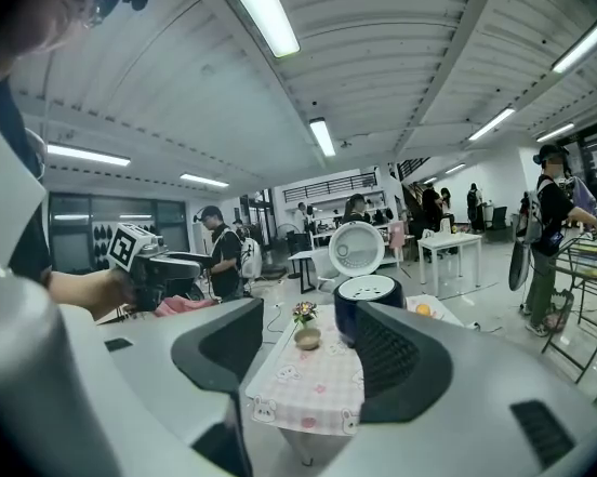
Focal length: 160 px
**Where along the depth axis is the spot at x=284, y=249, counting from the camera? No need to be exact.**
176 in.

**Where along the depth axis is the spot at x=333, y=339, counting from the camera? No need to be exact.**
26 in.

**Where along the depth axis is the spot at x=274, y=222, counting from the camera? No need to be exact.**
177 in.

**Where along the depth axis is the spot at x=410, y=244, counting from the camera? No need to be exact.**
138 in.

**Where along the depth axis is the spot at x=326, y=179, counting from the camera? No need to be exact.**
158 in.

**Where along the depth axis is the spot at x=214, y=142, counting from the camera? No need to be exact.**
92 in.

